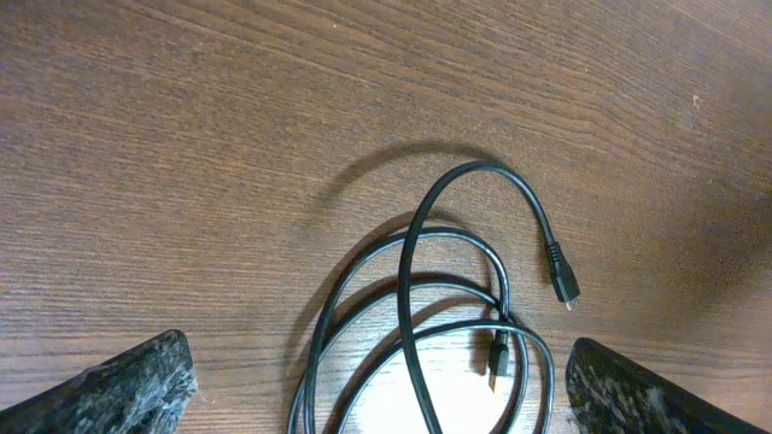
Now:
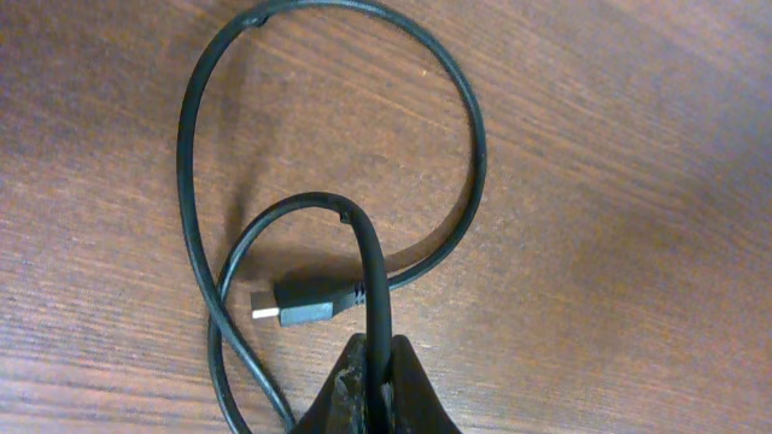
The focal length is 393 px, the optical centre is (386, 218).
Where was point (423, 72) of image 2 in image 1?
[335, 26]
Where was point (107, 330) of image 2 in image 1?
[74, 305]
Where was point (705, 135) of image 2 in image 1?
[613, 57]
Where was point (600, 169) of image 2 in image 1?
[514, 102]
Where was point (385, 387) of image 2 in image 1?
on the gripper
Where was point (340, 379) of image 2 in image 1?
on the gripper
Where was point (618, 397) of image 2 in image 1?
[535, 297]
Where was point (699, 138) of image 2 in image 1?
[608, 60]
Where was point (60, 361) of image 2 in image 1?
[37, 336]
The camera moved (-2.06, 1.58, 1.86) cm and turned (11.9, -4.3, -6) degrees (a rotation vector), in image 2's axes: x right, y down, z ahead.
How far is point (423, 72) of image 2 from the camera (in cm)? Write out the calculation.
Same point in image 1: (335, 26)
Lens distortion: small
Corrected for the turn = (335, 26) rotated by (-11.9, 4.3, 6) degrees = (382, 117)
Parallax in y = 117 - 72 = 45 px
Pixels from centre = 117 - 218 = -101 px
Depth = (focal length × move down - pixels from centre × move ahead) / parallax = (393 × 1.58 - (-101) × 1.86) / 45 = (620.94 - (-187.86)) / 45 = 808.8 / 45 = 18.0 cm
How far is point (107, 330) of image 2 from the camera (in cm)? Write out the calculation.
Same point in image 1: (74, 305)
Lens distortion: small
Corrected for the turn = (74, 305) rotated by (-11.9, 4.3, 6) degrees = (91, 355)
Parallax in y = 355 - 330 = 25 px
Pixels from centre = 355 - 218 = 137 px
Depth = (focal length × move down - pixels from centre × move ahead) / parallax = (393 × 1.58 - 137 × 1.86) / 25 = (620.94 - 254.82) / 25 = 366.12 / 25 = 14.6 cm
